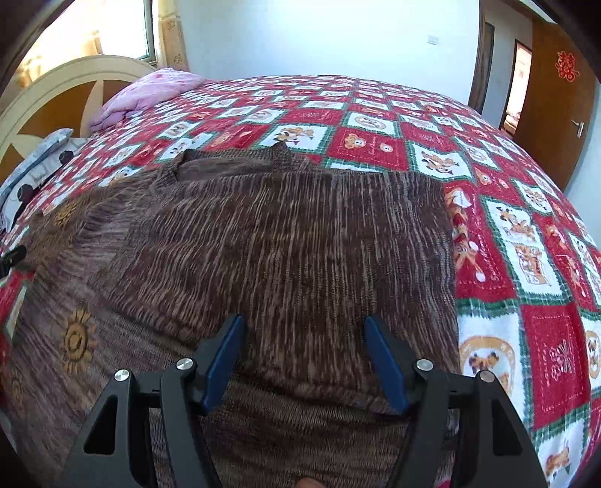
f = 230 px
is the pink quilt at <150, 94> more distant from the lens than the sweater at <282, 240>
Yes
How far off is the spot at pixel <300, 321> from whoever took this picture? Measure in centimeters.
11.0
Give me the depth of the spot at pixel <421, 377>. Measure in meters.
0.063
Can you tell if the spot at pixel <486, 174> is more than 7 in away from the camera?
Yes
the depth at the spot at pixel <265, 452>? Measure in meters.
0.071
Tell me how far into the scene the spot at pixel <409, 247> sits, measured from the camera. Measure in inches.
5.2
